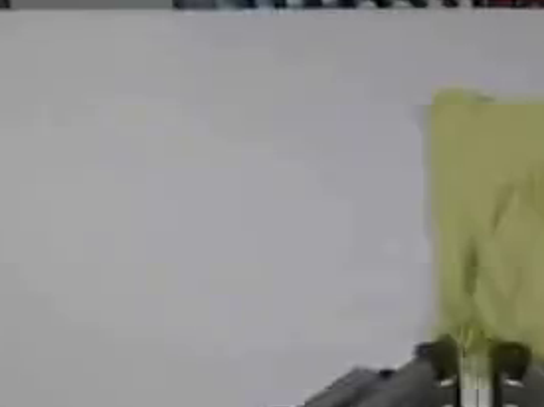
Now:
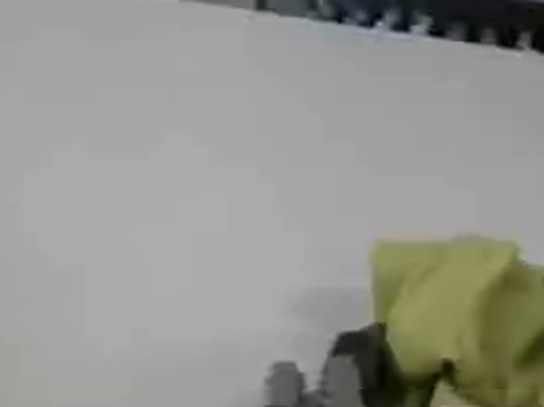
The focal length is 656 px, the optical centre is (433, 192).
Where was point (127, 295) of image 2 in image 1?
[231, 225]
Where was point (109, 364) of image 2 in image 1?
[242, 263]
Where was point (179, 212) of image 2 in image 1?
[236, 171]
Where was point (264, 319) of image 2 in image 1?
[325, 222]
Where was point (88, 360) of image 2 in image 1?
[227, 263]
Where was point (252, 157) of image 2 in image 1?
[269, 125]
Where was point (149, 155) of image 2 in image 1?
[193, 137]
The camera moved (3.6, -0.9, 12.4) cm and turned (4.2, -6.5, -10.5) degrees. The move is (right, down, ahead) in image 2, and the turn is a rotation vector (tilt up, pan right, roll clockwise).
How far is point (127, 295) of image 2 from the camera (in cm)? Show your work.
In image 1: (231, 225)
Lens distortion: small
With the camera's turn undone = (231, 225) rotated by (-4.2, 6.5, 10.5) degrees = (302, 242)
Parallax in x = 302 − 127 = 175 px
Pixels from centre = 302 − 433 = -131 px
Depth = (focal length × move right − pixels from centre × move ahead) / parallax = (656 × 3.6 − (-131) × 12.4) / 175 = (2361.6 − (-1624.4)) / 175 = 3986 / 175 = 22.8 cm
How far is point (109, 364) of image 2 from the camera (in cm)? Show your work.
In image 1: (242, 263)
Lens distortion: small
With the camera's turn undone = (242, 263) rotated by (-4.2, 6.5, 10.5) degrees = (305, 281)
Parallax in x = 305 − 109 = 196 px
Pixels from centre = 305 − 433 = -128 px
Depth = (focal length × move right − pixels from centre × move ahead) / parallax = (656 × 3.6 − (-128) × 12.4) / 196 = (2361.6 − (-1587.2)) / 196 = 3948.8 / 196 = 20.1 cm
